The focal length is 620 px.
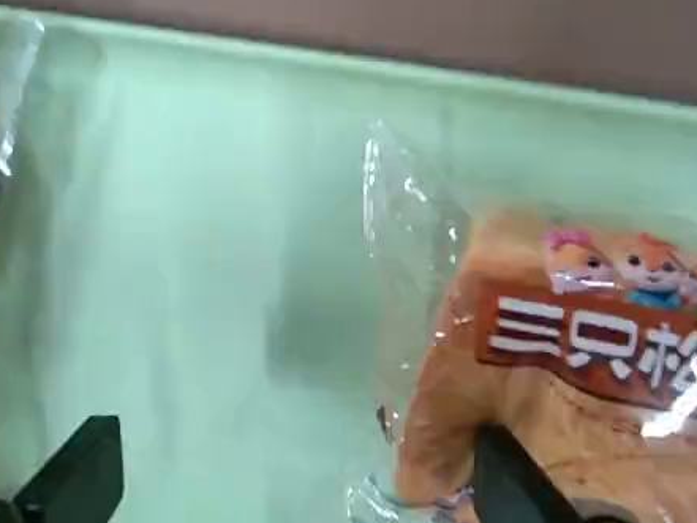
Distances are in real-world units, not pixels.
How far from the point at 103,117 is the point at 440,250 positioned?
0.106 meters

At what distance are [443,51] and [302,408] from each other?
112 mm

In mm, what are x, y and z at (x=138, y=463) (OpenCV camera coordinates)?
(-70, 67, 205)

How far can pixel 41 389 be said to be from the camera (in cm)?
20.5

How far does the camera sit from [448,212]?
166 millimetres

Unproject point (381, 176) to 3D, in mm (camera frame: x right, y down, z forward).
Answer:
(9, -24, 168)

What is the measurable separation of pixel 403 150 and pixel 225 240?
0.193 ft

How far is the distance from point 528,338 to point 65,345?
0.481ft

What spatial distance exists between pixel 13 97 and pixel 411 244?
128mm

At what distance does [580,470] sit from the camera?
13.7 centimetres

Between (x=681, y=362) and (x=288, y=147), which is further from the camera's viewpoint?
(x=288, y=147)

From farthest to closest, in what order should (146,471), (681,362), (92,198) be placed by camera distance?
1. (146,471)
2. (92,198)
3. (681,362)

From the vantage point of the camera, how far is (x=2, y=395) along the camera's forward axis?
208 mm

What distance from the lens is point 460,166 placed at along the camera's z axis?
0.538ft

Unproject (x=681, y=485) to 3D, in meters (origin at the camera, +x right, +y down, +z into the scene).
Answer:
(0.072, 0.048, 0.136)

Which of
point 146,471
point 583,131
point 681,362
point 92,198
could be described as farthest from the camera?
point 146,471

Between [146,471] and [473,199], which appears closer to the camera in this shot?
[473,199]

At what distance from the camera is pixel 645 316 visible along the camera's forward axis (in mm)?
130

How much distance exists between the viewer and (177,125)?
17.5 centimetres

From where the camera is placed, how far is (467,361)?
0.452 feet

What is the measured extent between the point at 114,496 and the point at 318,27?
127mm

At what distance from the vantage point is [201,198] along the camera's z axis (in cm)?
17.9
